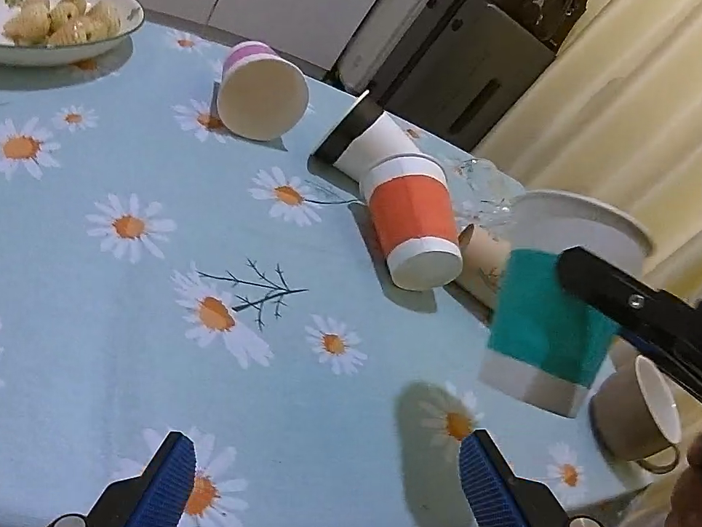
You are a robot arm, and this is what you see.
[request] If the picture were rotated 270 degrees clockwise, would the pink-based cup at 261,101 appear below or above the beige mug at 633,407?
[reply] Below.
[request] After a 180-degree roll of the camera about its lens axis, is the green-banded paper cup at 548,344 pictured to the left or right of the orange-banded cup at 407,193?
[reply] Left.
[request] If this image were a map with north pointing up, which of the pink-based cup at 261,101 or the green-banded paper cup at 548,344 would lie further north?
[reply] The pink-based cup.
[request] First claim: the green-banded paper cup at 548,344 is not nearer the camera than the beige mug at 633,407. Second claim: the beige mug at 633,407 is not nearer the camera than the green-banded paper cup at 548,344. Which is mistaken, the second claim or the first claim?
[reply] The first claim.
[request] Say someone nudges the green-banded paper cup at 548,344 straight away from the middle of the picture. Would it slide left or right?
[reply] Right.
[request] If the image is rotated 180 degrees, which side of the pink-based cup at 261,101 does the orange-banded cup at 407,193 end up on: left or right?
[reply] Left.
